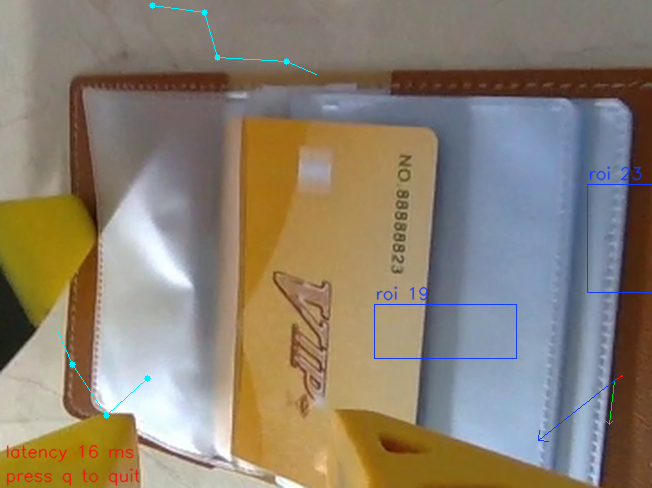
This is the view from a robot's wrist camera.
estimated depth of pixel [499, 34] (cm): 14.6
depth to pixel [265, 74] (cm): 17.1
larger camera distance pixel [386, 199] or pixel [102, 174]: pixel [102, 174]
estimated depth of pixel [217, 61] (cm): 17.7
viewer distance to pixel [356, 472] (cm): 7.6
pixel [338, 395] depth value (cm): 16.4
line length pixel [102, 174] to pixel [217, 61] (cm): 5.2
